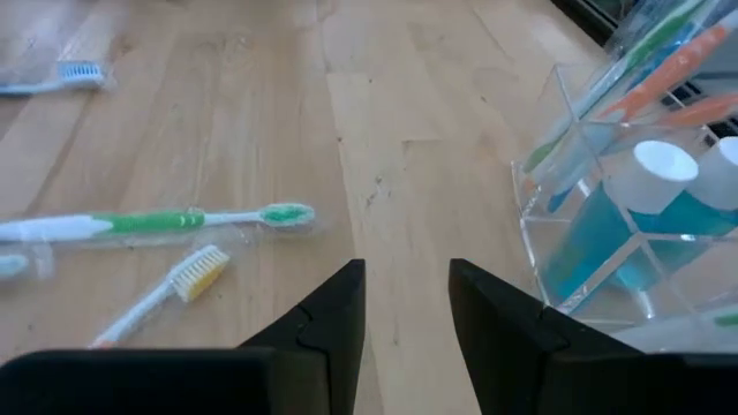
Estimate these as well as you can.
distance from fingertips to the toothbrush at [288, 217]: 124 millimetres.
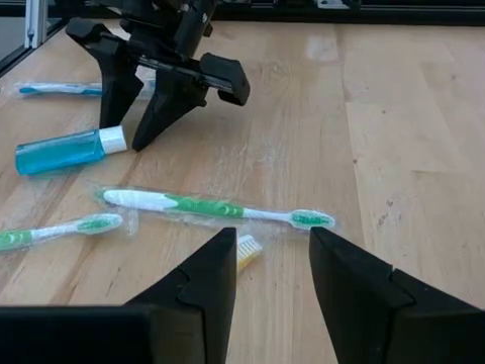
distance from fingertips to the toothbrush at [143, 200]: 163 millimetres.
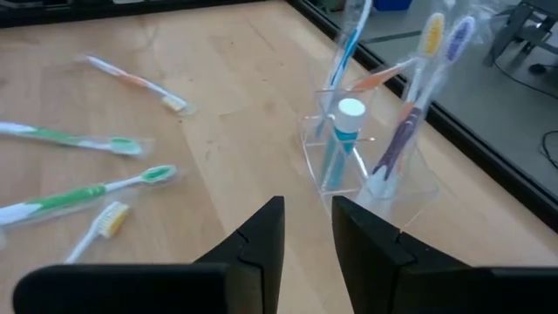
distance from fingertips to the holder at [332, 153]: 150 millimetres.
